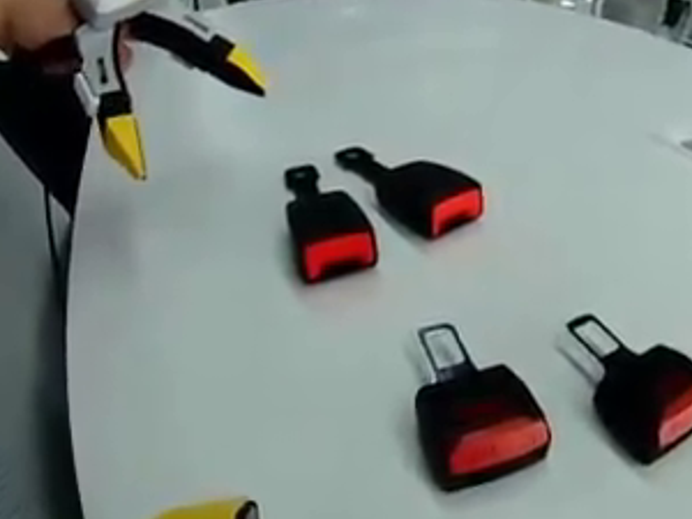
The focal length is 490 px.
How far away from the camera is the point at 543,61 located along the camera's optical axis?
0.714m

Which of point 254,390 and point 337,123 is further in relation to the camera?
point 337,123

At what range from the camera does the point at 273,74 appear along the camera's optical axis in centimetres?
72.6

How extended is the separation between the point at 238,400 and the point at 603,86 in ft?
2.139

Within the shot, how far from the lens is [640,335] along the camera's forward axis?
0.241m

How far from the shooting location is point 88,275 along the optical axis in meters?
0.354

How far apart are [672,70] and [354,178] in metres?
0.723

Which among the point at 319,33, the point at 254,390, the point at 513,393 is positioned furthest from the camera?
the point at 319,33

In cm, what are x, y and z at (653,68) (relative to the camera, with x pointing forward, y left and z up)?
(72.3, -53.7, 37.4)

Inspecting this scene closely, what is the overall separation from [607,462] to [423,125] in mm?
396

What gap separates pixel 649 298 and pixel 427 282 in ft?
0.468

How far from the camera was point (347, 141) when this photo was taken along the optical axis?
0.483 metres

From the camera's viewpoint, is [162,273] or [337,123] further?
[337,123]

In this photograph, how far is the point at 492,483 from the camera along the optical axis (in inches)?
7.38

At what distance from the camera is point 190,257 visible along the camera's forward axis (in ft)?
1.158

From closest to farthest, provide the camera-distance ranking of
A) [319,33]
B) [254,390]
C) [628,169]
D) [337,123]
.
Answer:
[254,390] < [628,169] < [337,123] < [319,33]

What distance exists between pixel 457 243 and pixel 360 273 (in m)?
0.071

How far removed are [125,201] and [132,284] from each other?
142 mm

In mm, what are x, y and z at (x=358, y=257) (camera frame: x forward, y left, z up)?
(298, -8, 1)

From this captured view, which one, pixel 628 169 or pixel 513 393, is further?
pixel 628 169

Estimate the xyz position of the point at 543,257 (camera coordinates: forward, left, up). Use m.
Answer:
(0.308, -0.130, 0.003)

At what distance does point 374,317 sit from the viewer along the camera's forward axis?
0.921ft

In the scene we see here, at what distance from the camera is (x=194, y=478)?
0.209 meters
